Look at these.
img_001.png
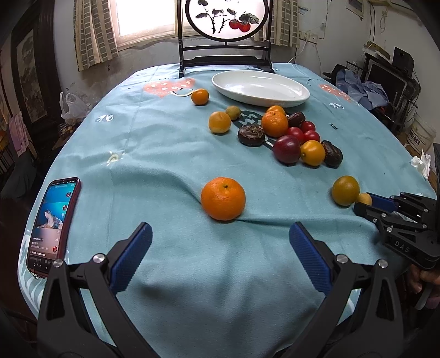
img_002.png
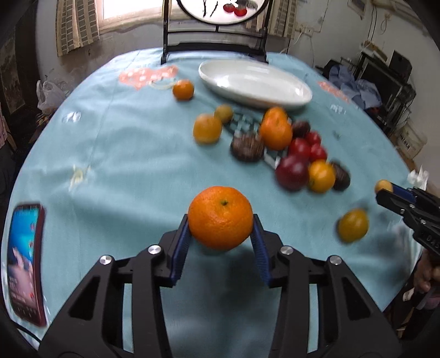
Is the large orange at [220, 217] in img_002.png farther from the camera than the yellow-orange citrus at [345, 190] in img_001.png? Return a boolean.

False

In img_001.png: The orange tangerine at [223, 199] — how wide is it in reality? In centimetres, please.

4.4

